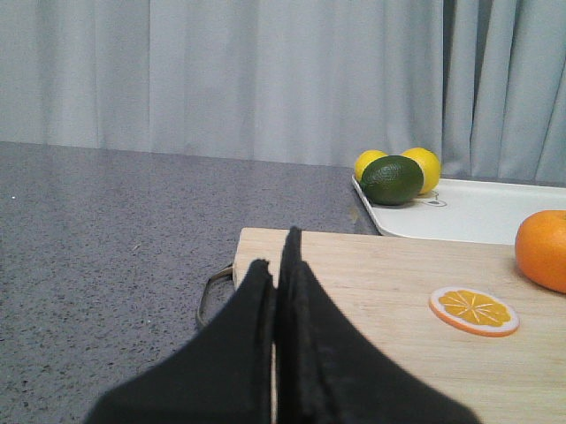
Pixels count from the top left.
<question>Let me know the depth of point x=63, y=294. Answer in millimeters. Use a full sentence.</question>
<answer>The depth of point x=63, y=294 is 313 millimetres.</answer>
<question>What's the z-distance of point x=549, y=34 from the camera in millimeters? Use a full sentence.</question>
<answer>The z-distance from the camera to point x=549, y=34 is 728 millimetres.</answer>
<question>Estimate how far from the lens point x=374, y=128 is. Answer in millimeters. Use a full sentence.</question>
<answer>The distance from the camera to point x=374, y=128 comes out to 780 millimetres.</answer>
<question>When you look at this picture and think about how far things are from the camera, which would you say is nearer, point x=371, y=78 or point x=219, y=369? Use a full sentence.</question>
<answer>Between point x=219, y=369 and point x=371, y=78, the nearer to the camera turns out to be point x=219, y=369.</answer>
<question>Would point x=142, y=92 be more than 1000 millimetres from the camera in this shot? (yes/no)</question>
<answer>No</answer>
